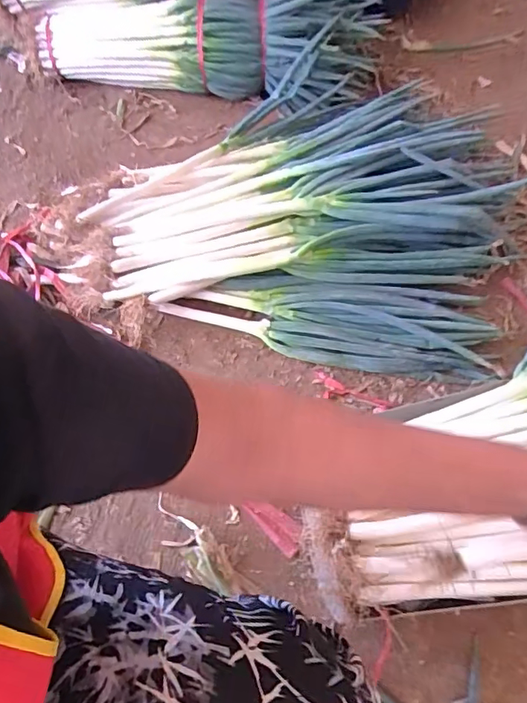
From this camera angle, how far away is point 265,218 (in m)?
1.000

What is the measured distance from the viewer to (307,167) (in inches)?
41.41

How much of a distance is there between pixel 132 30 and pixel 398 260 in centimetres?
103.0

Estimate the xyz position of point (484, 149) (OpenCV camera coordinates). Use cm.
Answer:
(48.2, -44.4, 115.3)

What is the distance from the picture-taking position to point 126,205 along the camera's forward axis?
1070 mm

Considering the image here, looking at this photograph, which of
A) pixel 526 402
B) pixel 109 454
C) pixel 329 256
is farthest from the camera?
pixel 329 256

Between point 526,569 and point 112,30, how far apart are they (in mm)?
1588

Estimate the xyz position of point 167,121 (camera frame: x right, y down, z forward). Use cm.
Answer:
(-27.4, -63.6, 137.9)

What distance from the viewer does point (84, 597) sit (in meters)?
0.354

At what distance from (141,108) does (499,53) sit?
50.12 inches

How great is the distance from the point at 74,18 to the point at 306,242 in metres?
1.039

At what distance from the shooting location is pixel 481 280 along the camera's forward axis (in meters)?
1.055

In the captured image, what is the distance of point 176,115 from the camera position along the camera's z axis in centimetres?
137.8

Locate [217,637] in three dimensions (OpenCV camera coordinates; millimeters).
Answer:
(-32, 192, 317)

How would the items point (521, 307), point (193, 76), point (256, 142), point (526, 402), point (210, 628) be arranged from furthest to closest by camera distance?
point (193, 76)
point (256, 142)
point (521, 307)
point (526, 402)
point (210, 628)

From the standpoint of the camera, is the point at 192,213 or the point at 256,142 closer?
the point at 192,213

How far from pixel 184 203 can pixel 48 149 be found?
1.711 ft

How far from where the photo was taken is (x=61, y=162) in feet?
4.160

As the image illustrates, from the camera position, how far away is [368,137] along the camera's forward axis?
1112mm

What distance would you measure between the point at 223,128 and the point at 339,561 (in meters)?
1.166

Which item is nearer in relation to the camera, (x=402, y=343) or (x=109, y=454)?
(x=109, y=454)

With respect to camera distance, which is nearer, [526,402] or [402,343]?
[526,402]

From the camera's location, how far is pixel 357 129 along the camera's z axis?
1.177 m
